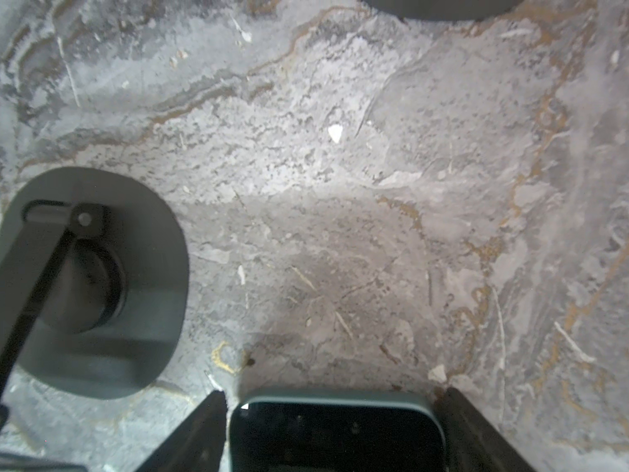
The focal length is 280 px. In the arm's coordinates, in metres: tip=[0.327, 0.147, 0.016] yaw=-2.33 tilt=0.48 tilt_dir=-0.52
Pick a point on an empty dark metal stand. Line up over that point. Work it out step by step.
Empty dark metal stand: at (154, 243)
Going straight down, the gripper lands at: (328, 405)
Offset right in the picture: about -0.067 m
Offset up in the picture: about 0.051 m
Picture right, in the arm's axes = (cos(yaw), sin(yaw)) = (cos(-2.33), sin(-2.33)) = (-0.688, -0.725)
Picture up, in the arm's axes = (-sin(yaw), cos(yaw)) = (0.725, -0.688)
Move = offset right * picture right + offset up * picture up = -0.067 * (-0.688, -0.725) + 0.051 * (0.725, -0.688) = (0.083, 0.013) m
Target = tip + move = (0.327, 0.147) + (0.083, 0.013) = (0.410, 0.160) m
Length of the move = sqrt(0.083^2 + 0.013^2) = 0.084 m
Lined up to begin with (within 0.02 m)? 0.084 >= 0.02, so no
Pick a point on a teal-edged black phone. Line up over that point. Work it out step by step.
Teal-edged black phone: at (338, 447)
Going straight down, the gripper lands at: (328, 405)
Offset right in the picture: about 0.004 m
Offset up in the picture: about -0.011 m
Picture right, in the arm's axes = (cos(yaw), sin(yaw)) = (cos(-2.33), sin(-2.33)) = (-0.688, -0.725)
Picture up, in the arm's axes = (-sin(yaw), cos(yaw)) = (0.725, -0.688)
Move = offset right * picture right + offset up * picture up = 0.004 * (-0.688, -0.725) + (-0.011) * (0.725, -0.688) = (-0.011, 0.005) m
Target = tip + move = (0.327, 0.147) + (-0.011, 0.005) = (0.316, 0.152) m
Length of the move = sqrt((-0.011)^2 + 0.005^2) = 0.012 m
Lined up to begin with (within 0.02 m)? 0.012 < 0.02, so yes
